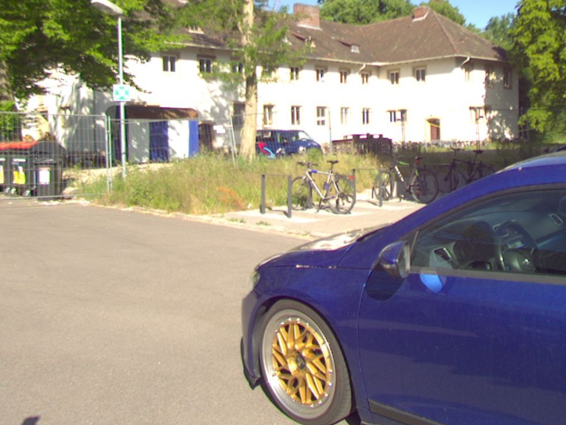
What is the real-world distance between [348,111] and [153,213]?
1550 inches

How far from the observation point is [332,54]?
50188mm

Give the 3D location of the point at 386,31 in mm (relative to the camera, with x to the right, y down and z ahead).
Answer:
(9984, -16917, 56780)

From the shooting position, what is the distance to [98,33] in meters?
19.9

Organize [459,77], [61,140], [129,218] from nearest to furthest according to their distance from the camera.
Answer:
[129,218]
[61,140]
[459,77]

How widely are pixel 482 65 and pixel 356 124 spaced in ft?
36.9

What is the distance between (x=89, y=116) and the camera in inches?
1409

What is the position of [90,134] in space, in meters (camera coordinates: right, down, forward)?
(-11.31, -4.51, 35.95)

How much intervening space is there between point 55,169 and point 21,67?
7053 millimetres

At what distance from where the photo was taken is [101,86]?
18.8 metres

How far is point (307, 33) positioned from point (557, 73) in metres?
21.6

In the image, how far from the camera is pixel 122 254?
8416mm

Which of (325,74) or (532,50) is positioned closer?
(532,50)

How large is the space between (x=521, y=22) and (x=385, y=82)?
12925 mm

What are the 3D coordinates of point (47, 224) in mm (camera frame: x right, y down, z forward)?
(-4549, 200, 12039)

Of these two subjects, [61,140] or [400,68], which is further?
[400,68]

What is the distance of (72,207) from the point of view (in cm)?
1541

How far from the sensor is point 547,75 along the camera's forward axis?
41017mm

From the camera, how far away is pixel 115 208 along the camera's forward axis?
45.1 feet

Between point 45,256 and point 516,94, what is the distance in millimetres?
51901

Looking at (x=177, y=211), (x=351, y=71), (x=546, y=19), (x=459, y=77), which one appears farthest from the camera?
(x=351, y=71)

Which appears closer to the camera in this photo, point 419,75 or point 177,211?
point 177,211

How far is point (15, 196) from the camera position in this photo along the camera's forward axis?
53.2ft
